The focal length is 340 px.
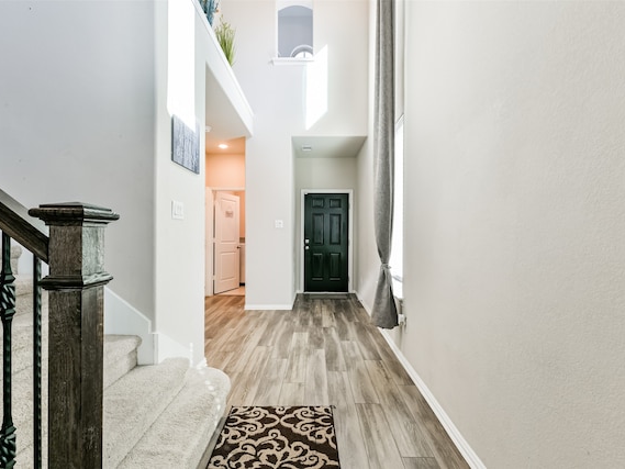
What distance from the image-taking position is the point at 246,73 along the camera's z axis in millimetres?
4815

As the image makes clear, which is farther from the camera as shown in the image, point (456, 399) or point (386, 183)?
point (386, 183)

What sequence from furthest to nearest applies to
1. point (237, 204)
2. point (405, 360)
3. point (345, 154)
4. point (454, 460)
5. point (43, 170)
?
point (237, 204) > point (345, 154) > point (405, 360) > point (43, 170) > point (454, 460)

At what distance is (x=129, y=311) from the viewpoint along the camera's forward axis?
1.95 metres

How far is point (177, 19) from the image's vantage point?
2.15 m

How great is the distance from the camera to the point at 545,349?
1097 mm

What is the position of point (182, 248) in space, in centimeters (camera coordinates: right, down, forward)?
(-88, 10, 230)

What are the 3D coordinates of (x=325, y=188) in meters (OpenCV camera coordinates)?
(0.23, -0.82, 6.08)

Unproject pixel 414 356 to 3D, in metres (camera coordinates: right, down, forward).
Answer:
(0.75, 0.90, 2.52)

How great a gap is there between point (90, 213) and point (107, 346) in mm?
1243

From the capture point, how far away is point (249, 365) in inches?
110

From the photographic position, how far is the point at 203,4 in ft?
8.89

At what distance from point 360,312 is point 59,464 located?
416 centimetres

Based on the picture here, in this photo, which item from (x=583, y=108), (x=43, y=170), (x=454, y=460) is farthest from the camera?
(x=43, y=170)

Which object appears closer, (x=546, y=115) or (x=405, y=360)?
(x=546, y=115)

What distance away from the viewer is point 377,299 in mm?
3044

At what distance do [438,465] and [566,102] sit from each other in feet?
5.19

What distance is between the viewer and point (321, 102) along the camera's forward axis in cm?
481

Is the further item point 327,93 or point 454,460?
point 327,93

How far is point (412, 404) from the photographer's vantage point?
2150 mm

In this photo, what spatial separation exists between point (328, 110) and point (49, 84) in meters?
3.42

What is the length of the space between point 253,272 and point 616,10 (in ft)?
14.5

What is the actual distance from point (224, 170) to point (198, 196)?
3.63 meters
